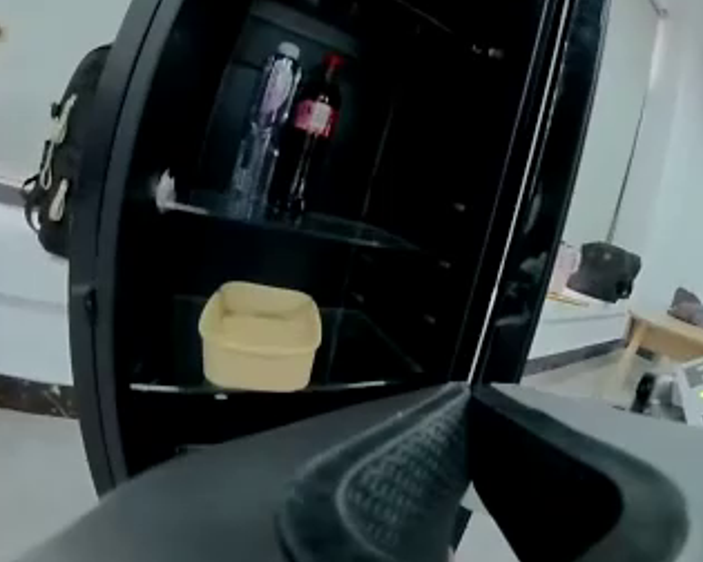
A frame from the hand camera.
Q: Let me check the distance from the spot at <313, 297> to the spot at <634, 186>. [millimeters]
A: Around 2268 millimeters
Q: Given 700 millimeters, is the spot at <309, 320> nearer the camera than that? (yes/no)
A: Yes
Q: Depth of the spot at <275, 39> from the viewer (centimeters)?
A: Around 46.7 centimeters
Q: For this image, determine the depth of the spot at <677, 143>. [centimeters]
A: Around 146.9 centimeters
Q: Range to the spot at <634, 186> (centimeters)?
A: Around 164.6 centimeters
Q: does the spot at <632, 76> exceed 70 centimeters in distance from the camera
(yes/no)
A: Yes
